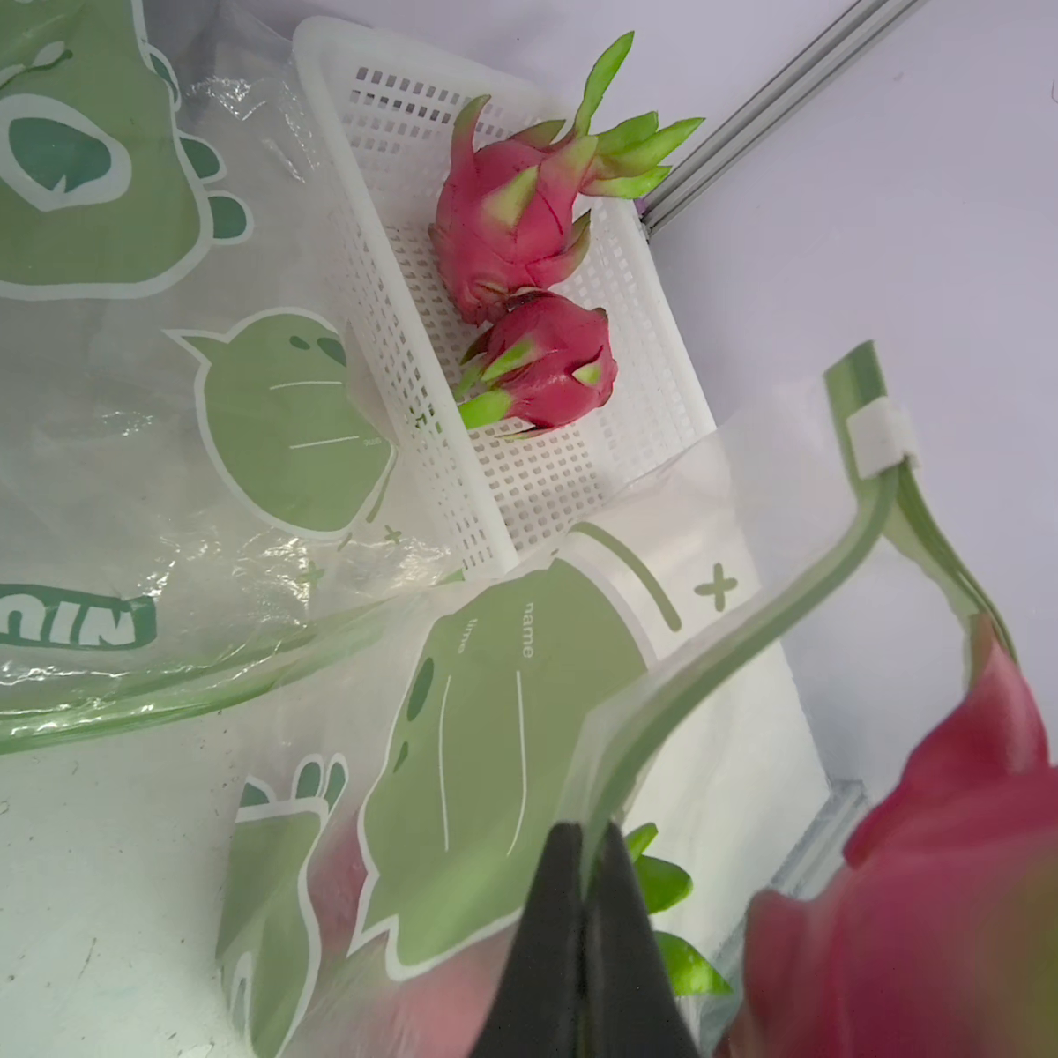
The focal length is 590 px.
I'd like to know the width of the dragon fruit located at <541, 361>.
about 10.8 cm
